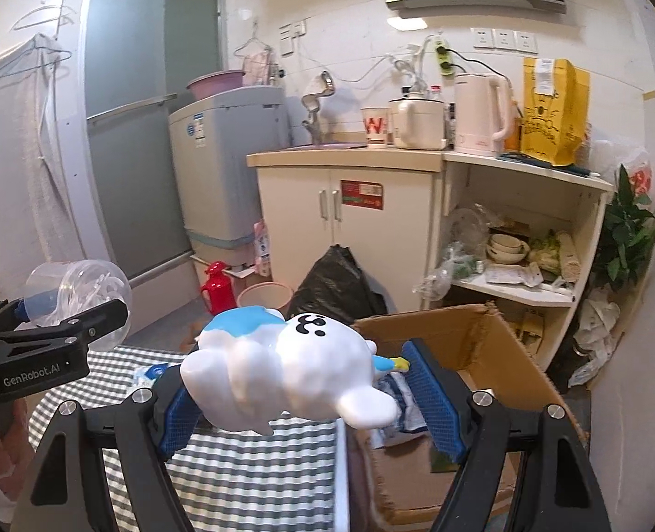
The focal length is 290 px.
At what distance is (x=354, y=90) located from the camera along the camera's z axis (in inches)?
43.16

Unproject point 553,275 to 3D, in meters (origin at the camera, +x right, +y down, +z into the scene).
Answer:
(0.706, 0.030, 0.687)

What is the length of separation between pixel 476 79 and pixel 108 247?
1634 mm

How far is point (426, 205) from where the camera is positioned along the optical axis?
0.74 m

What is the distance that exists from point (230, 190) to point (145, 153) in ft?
1.90

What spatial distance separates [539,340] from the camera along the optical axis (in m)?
0.86

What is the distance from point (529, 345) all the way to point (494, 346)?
775mm

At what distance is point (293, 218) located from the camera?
1055 millimetres

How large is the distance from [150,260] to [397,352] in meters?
1.40

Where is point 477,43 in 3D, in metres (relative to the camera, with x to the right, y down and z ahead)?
(0.571, -0.816, 0.705)

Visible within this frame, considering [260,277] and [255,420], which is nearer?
[255,420]

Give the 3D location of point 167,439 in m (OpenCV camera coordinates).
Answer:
(-0.043, 0.049, 0.059)

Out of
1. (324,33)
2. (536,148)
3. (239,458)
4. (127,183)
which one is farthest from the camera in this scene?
(127,183)

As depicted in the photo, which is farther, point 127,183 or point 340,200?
point 127,183

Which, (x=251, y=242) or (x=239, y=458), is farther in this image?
(x=251, y=242)

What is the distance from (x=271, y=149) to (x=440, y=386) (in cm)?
129.5

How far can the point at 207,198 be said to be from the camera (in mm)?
1163

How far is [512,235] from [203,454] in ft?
3.56

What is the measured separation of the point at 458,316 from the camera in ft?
1.30

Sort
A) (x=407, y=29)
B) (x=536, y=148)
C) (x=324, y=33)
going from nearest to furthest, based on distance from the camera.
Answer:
(x=536, y=148) < (x=407, y=29) < (x=324, y=33)

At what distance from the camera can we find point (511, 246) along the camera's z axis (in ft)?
2.70

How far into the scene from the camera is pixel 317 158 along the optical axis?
0.86m

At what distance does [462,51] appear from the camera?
2.478 ft
